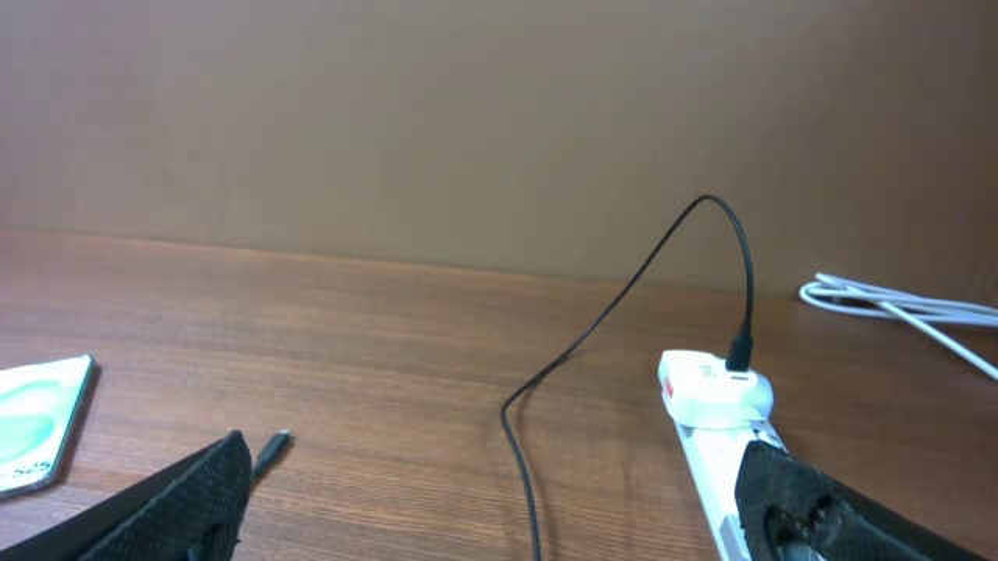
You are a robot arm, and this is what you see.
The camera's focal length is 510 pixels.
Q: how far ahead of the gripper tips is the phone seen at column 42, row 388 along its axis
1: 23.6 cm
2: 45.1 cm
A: 1: 23.6 cm
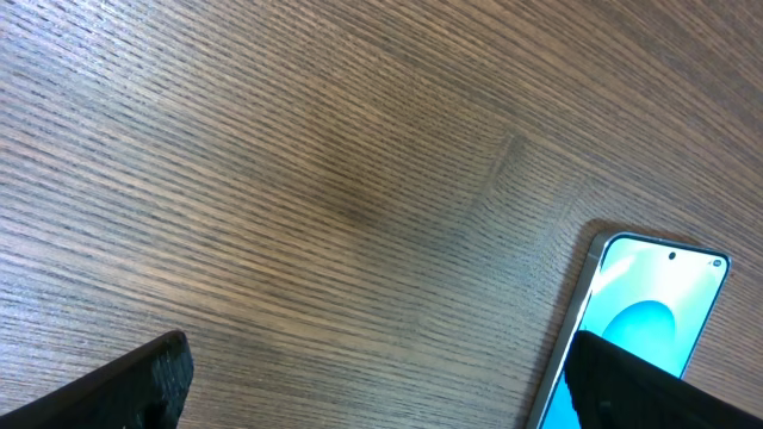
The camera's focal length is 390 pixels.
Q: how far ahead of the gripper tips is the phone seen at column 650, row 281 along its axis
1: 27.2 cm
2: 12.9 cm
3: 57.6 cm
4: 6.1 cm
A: 4: 6.1 cm
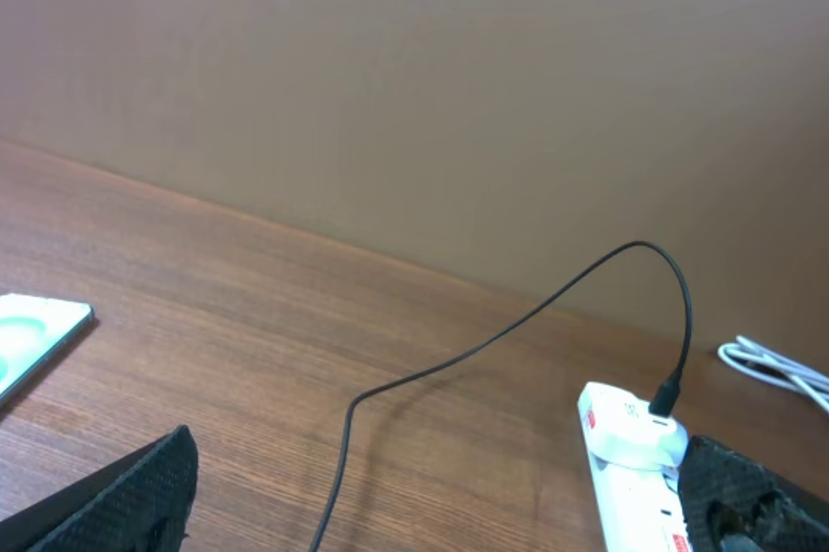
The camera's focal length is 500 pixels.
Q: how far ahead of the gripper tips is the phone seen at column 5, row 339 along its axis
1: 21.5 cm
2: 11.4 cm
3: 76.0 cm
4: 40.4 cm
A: 1: 21.5 cm
